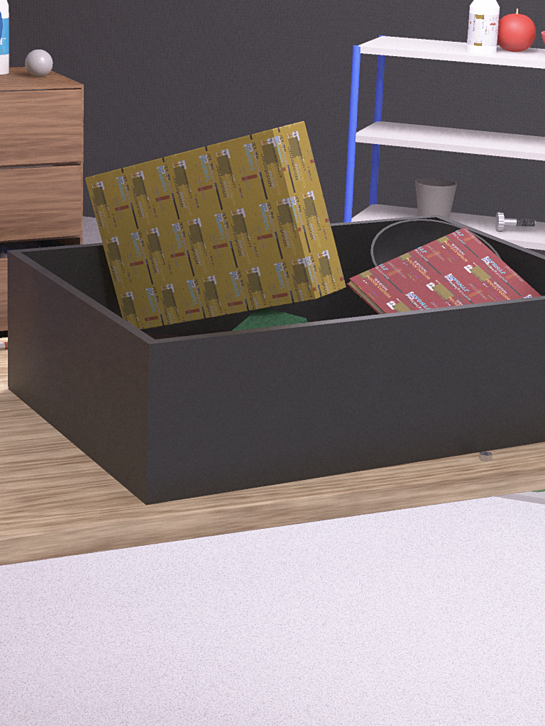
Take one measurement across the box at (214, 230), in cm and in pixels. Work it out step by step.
Actual size ≈ 18.8 cm
Endpoints: (194, 149), (236, 313)
Size in pixels = √((236 − 194)² + (313 − 149)²) = 169 px
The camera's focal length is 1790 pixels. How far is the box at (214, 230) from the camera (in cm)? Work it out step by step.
Distance = focal length × actual size / size in pixels = 1790 × 18.8 / 169 = 199.1 cm
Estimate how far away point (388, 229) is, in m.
2.18
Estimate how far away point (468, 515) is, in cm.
357.5
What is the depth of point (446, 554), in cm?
338.3
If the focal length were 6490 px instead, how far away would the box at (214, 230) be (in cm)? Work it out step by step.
Distance = focal length × actual size / size in pixels = 6490 × 18.8 / 169 = 722.0 cm
